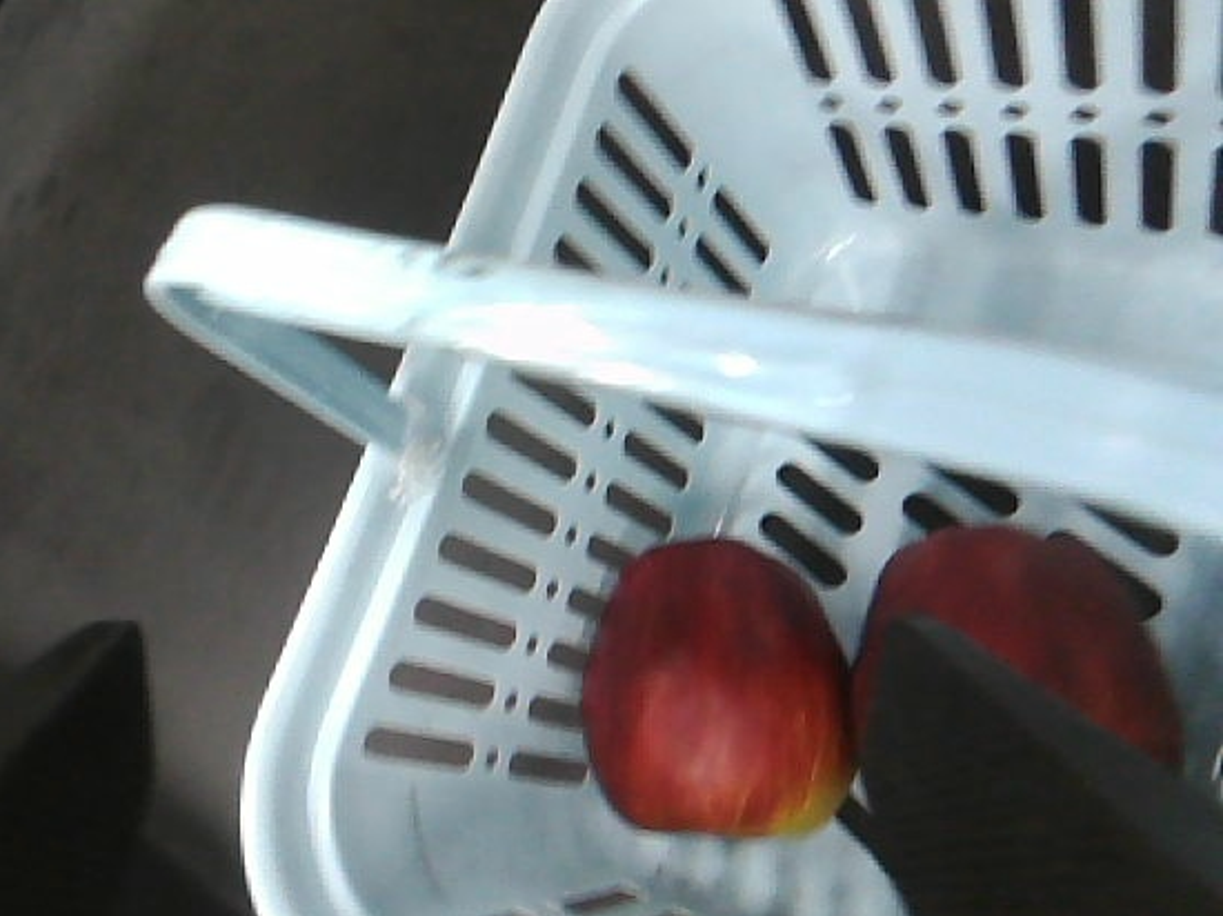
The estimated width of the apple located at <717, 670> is 7.0 cm.
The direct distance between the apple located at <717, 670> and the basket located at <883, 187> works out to 15.9 cm.
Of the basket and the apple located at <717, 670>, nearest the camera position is the apple.
